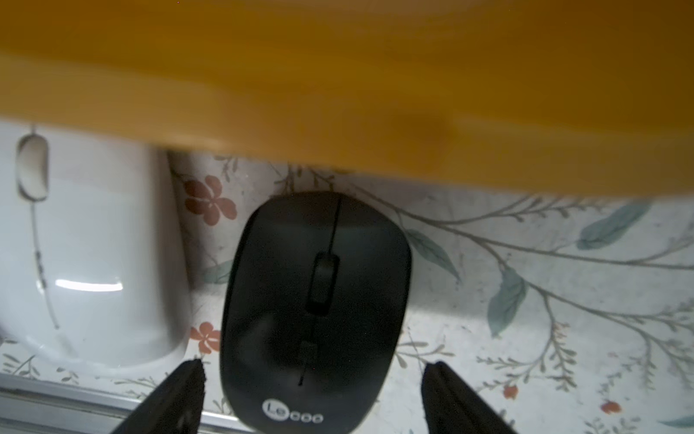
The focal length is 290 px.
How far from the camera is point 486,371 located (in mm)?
137

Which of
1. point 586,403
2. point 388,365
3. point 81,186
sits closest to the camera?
point 81,186

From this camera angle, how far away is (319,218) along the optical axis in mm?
88

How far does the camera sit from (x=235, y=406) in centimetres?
10.2

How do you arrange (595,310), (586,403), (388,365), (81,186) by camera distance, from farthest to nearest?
(586,403) > (595,310) > (388,365) > (81,186)

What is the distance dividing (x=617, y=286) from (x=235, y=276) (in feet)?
0.447

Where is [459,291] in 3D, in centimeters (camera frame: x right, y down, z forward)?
(4.2, 2.6, 11.7)

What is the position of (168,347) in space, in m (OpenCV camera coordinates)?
(-0.063, 0.042, 0.096)

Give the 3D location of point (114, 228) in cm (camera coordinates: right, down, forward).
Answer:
(-6.8, 0.3, 7.7)

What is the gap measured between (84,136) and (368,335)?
0.099 m

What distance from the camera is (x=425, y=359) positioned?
13.3 cm

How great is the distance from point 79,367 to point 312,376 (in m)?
0.079

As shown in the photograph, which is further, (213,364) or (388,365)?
(213,364)

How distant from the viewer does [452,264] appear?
0.368 feet

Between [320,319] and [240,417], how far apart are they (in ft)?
0.166

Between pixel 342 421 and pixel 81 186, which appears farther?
pixel 342 421

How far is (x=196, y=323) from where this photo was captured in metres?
0.124

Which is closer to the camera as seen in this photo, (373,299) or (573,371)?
(373,299)

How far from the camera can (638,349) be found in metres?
0.131

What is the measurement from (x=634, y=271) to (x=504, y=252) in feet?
0.150

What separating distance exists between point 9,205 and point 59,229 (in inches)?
0.53

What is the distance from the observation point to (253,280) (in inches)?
3.51

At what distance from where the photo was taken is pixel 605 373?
0.138 m
